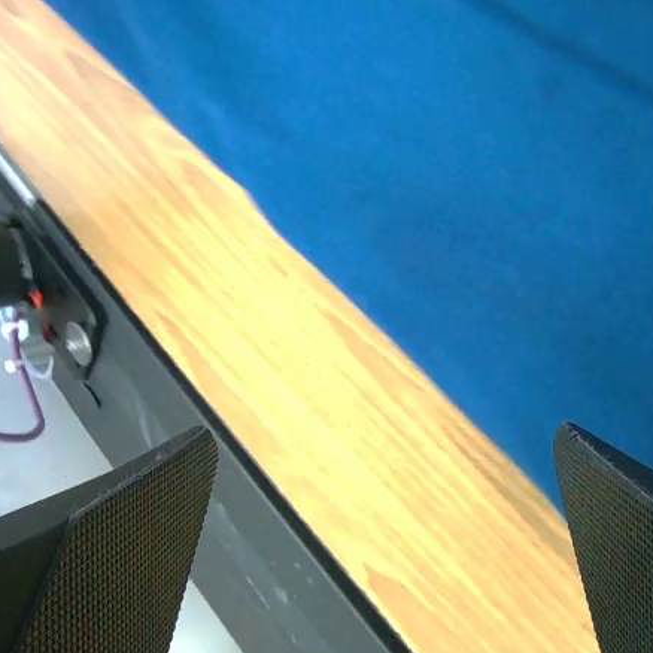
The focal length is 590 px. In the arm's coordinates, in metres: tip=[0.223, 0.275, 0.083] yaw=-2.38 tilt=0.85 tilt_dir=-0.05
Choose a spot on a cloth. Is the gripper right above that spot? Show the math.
Cloth: pixel (598, 207)
Where the gripper would land: (508, 370)
Gap right in the picture: about 0.027 m
Gap up in the picture: about 0.054 m
Picture right, in the arm's axes = (cos(yaw), sin(yaw)) = (cos(-2.38), sin(-2.38)) = (-0.724, -0.690)
Picture up, in the arm's axes = (-sin(yaw), cos(yaw)) = (0.690, -0.724)
Move = gap right * picture right + gap up * picture up = 0.027 * (-0.724, -0.690) + 0.054 * (0.690, -0.724) = (0.018, -0.058) m
New position = tip + move = (0.223, 0.275) + (0.018, -0.058) = (0.241, 0.217) m
Distance to move = sqrt(0.018^2 + (-0.058)^2) = 0.061 m
Lined up (within 0.02 m)? 0.061 >= 0.02, so no
